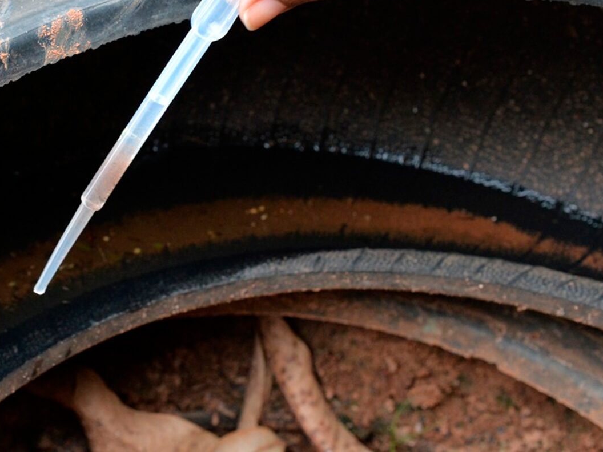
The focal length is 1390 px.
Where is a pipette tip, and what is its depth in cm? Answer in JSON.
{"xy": [64, 246], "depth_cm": 44.7}
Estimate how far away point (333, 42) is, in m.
0.579
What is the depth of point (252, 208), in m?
0.589
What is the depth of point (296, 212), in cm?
58.9
